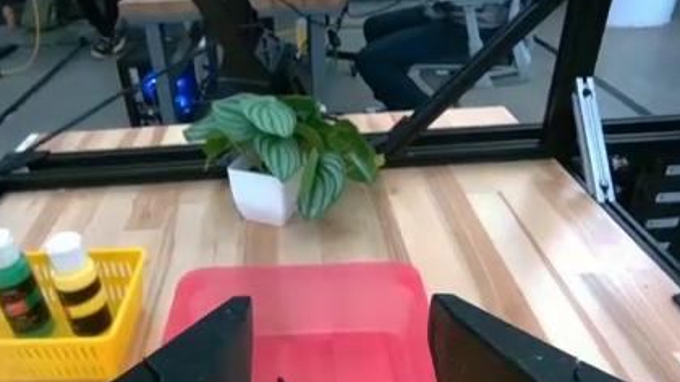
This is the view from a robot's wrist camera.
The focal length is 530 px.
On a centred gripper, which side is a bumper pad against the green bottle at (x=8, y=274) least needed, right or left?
right
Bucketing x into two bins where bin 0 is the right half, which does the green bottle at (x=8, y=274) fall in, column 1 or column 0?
column 1
